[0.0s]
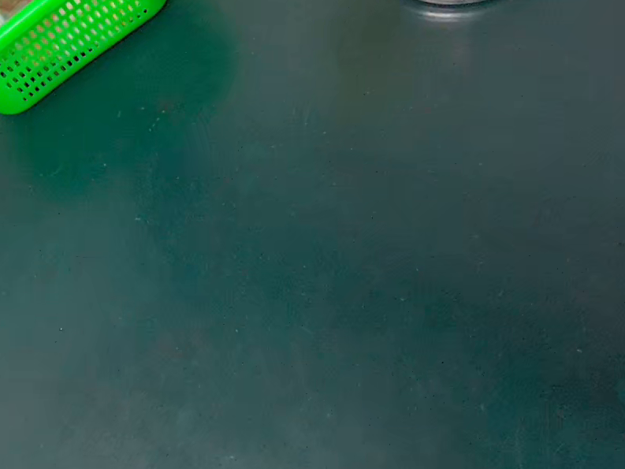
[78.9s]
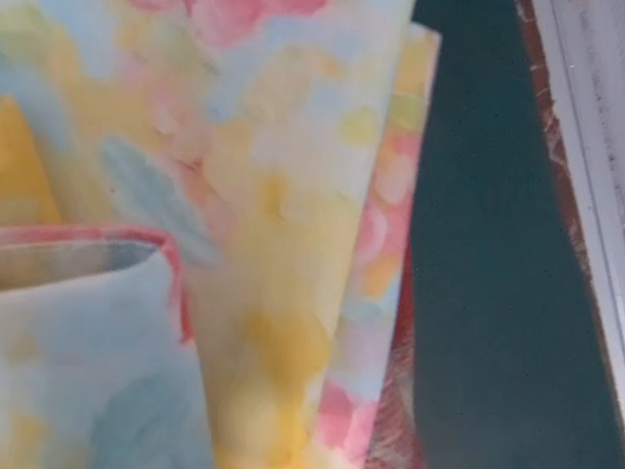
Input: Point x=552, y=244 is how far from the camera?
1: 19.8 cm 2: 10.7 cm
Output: 1
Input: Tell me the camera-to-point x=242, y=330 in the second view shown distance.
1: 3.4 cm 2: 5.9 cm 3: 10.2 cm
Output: 3
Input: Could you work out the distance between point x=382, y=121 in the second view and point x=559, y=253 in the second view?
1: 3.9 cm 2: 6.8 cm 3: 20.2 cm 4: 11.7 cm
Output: 4
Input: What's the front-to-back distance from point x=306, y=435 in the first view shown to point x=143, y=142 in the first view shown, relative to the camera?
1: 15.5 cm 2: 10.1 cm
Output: 2
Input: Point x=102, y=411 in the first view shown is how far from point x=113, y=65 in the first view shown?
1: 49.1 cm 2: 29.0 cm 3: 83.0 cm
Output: 2
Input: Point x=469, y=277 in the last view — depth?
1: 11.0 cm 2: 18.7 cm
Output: 2
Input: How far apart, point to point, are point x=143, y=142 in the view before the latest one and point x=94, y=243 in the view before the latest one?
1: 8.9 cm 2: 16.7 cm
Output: 1
